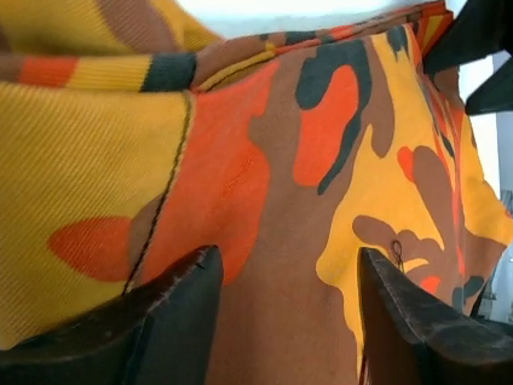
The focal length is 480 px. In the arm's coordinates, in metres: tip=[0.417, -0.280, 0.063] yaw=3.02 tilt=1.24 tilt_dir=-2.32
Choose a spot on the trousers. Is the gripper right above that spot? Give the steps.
Trousers: pixel (326, 127)
Where the gripper would land: (237, 253)
Gap right in the image: about 0.051 m
Gap up in the image: about 0.047 m
Image right, in the arm's axes = (cos(yaw), sin(yaw)) = (cos(3.02), sin(3.02)) = (-0.993, 0.121)
Image up, in the arm's axes = (-sin(yaw), cos(yaw)) = (-0.121, -0.993)
Move = gap right * image right + gap up * image up = 0.051 * (-0.993, 0.121) + 0.047 * (-0.121, -0.993) = (-0.056, -0.040) m
Target = tip + move = (0.417, -0.280) + (-0.056, -0.040) = (0.361, -0.320) m
Length of the move = sqrt((-0.056)^2 + (-0.040)^2) = 0.069 m
Lined up (within 0.02 m)? 0.069 >= 0.02, so no
